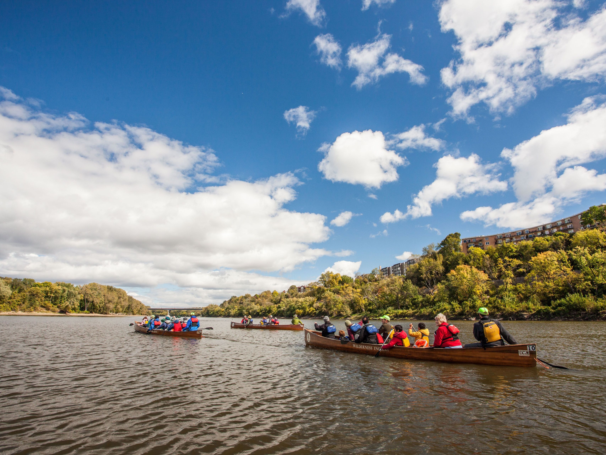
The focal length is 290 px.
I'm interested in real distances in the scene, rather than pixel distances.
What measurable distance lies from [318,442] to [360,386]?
221 inches

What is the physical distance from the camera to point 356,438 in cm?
687

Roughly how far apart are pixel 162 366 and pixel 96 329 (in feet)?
120

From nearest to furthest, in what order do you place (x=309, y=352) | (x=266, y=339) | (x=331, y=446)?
1. (x=331, y=446)
2. (x=309, y=352)
3. (x=266, y=339)

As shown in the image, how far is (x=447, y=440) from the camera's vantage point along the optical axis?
665 centimetres

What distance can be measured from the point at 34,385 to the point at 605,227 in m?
112

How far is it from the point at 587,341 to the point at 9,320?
87.0 metres

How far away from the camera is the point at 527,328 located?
116ft

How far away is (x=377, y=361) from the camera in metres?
17.3

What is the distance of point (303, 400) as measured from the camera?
9957mm

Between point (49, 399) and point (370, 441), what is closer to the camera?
point (370, 441)

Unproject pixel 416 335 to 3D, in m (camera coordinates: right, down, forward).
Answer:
(7.40, 7.10, 19.40)

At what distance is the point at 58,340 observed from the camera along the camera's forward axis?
26864 millimetres

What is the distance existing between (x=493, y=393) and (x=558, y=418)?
2.52 metres

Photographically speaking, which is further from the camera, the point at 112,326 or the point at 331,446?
the point at 112,326

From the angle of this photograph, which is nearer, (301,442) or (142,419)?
(301,442)

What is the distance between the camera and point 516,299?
55645 mm

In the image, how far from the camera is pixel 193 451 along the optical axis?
6231mm

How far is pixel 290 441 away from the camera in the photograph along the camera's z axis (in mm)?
6770

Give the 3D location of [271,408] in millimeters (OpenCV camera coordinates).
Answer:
(-1005, 5660, 9136)

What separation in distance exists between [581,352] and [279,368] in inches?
693

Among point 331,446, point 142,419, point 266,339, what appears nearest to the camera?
point 331,446

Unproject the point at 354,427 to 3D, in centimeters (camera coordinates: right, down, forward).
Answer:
(131, 516, 759)
